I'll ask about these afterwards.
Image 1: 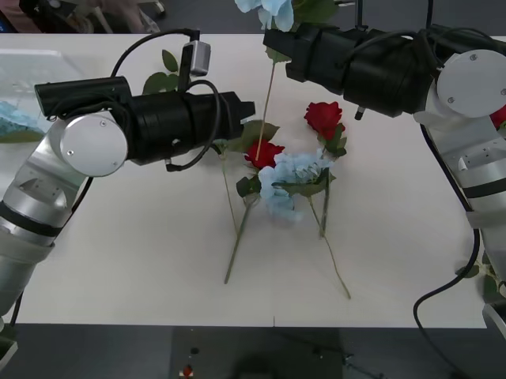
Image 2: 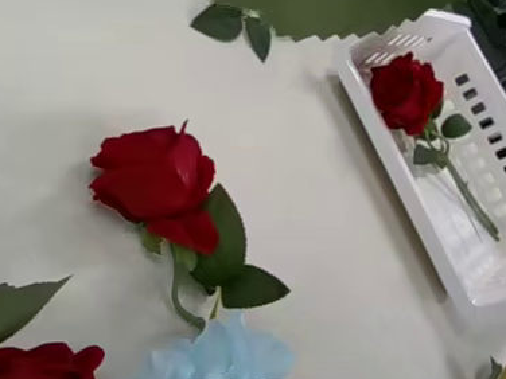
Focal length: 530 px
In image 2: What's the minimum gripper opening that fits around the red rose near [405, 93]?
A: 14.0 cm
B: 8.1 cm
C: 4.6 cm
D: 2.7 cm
B: 8.1 cm
